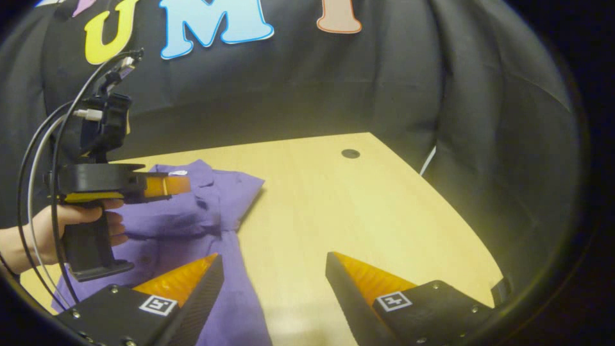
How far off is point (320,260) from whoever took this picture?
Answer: Approximately 11.5 in.
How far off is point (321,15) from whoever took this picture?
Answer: Approximately 17.3 in.
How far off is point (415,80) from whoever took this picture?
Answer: Approximately 22.5 in.
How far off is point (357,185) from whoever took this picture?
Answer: Approximately 17.6 in.
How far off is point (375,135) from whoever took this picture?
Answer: Approximately 27.5 in.
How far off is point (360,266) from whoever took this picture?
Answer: Approximately 4.9 in.
